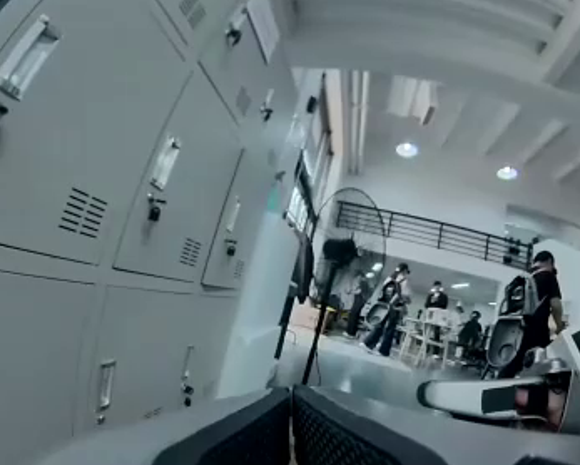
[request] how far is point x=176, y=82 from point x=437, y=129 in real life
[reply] 240.3 in
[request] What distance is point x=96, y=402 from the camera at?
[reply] 13.1 in
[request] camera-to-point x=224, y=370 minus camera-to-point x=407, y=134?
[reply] -183.6 in
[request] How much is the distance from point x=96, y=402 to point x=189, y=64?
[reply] 27.0 in
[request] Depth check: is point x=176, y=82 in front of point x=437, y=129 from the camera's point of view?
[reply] yes
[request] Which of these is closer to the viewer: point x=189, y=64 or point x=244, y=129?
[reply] point x=189, y=64
